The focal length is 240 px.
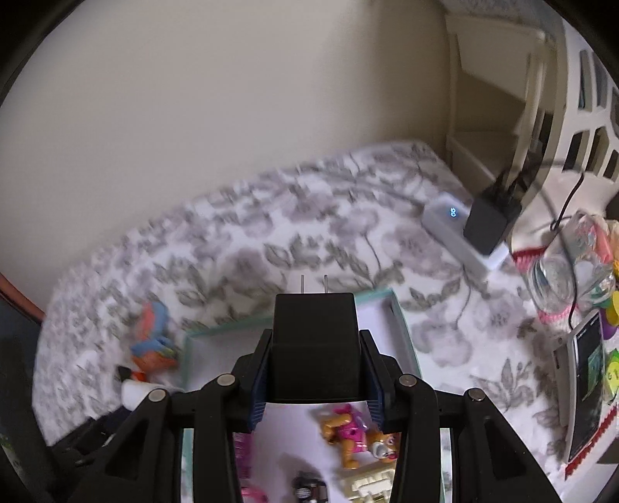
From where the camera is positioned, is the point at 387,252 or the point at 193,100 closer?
the point at 387,252

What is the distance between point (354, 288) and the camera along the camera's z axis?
25.8cm

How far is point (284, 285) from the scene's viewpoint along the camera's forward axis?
27.9 centimetres

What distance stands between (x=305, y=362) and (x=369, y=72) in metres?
0.452

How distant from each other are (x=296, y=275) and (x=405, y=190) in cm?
20.5

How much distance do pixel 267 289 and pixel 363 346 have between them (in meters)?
0.198

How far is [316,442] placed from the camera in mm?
178

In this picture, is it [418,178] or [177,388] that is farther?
[418,178]

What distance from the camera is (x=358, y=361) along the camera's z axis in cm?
9.4

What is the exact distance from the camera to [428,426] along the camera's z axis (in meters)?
0.052

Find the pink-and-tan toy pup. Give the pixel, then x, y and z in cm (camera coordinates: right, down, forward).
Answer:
(358, 435), at (3.5, 12.9, 15.4)

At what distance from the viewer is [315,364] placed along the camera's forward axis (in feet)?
0.306

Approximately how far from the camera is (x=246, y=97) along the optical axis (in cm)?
31.8

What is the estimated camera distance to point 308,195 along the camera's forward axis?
0.355 meters

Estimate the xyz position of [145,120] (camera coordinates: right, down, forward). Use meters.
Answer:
(-0.319, -0.287, 0.296)

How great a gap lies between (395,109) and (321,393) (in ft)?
1.565

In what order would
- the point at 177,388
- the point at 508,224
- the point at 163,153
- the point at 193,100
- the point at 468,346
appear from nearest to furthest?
the point at 508,224 → the point at 468,346 → the point at 177,388 → the point at 193,100 → the point at 163,153

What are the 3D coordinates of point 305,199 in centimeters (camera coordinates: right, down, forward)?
(-1.2, -11.1, 35.2)

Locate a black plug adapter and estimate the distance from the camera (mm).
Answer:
[314,348], 97 mm
